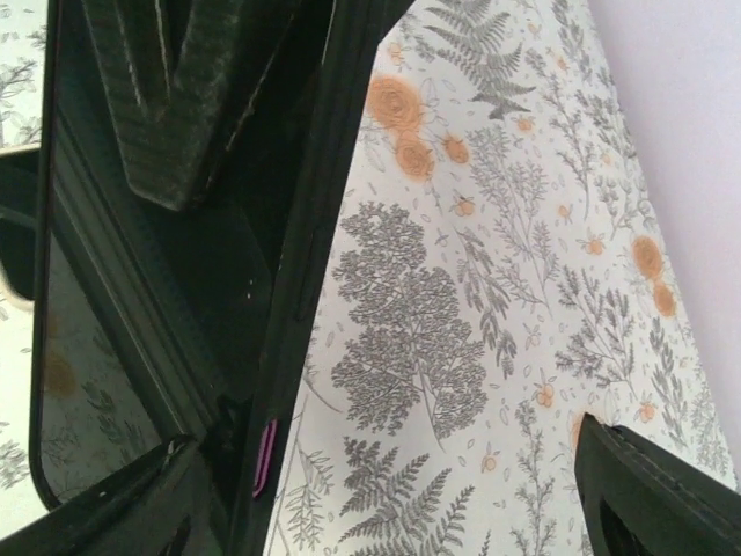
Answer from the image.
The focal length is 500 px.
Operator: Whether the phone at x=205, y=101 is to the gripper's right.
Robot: no
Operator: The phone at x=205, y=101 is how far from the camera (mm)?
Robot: approximately 76 mm
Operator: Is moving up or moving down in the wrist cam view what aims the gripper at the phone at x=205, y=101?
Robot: up
